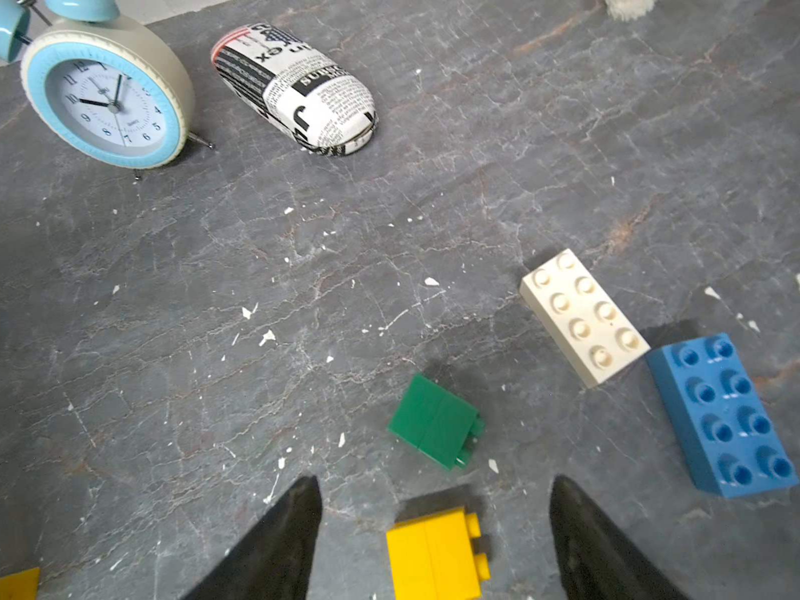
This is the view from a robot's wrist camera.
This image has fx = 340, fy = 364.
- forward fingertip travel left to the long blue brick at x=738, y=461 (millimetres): 41
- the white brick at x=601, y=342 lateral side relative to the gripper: right
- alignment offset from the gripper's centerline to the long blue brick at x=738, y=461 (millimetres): right 130, down 37
